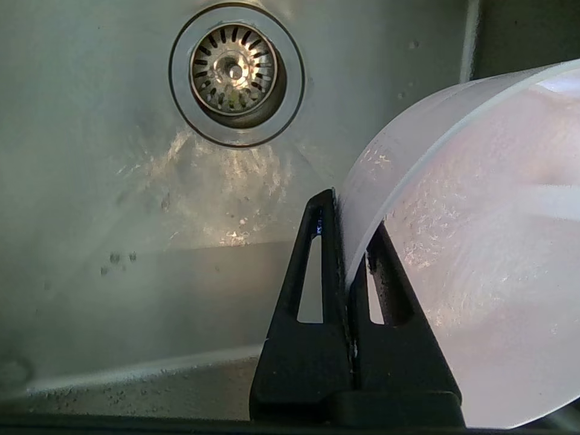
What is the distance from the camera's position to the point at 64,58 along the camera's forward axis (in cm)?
29.3

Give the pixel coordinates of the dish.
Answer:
(514, 241)

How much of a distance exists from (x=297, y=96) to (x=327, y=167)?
0.073 metres

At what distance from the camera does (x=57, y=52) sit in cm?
29.0

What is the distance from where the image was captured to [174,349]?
37.2 centimetres

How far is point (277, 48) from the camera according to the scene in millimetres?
336

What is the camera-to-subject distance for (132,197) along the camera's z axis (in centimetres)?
33.2

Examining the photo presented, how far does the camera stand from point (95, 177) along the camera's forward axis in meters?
0.319

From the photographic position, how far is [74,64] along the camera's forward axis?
29.5 cm

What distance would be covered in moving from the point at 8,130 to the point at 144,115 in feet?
0.317

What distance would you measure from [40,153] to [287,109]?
20.2 cm

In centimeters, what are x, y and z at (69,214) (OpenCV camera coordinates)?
(-17.8, -0.3, 32.0)

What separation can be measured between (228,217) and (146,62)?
5.67 inches

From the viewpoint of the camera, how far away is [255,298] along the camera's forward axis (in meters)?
0.396

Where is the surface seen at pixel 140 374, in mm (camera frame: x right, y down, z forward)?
(-137, 145, 360)
